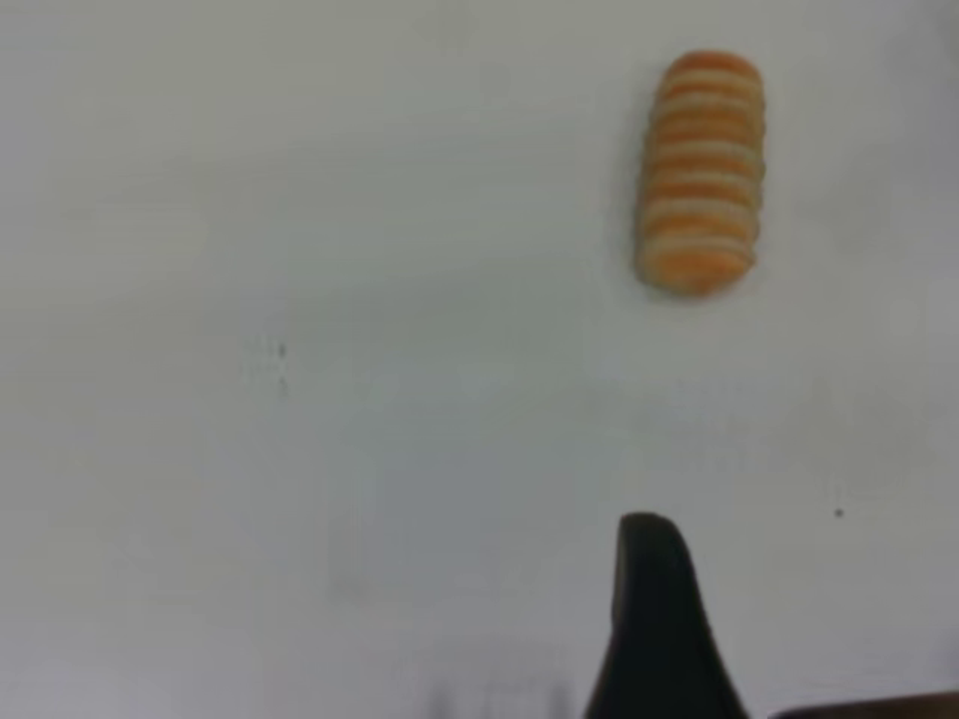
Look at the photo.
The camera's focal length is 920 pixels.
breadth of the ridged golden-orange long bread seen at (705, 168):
62 millimeters
